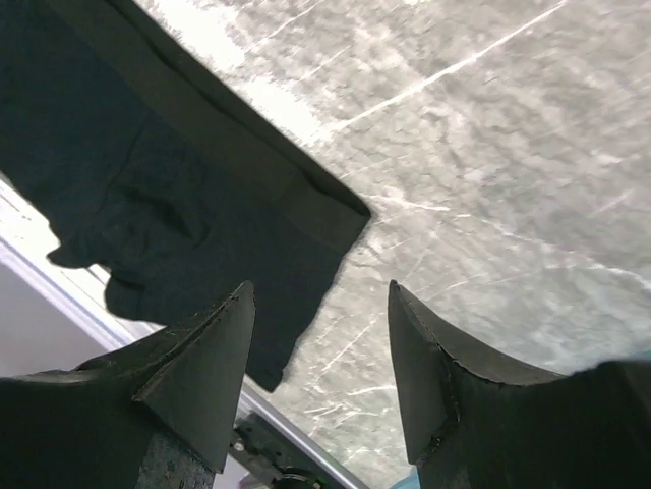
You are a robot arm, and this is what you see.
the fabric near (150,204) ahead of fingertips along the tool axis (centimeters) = 15.8
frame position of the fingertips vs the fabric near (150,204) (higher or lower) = lower
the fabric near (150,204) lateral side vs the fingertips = left
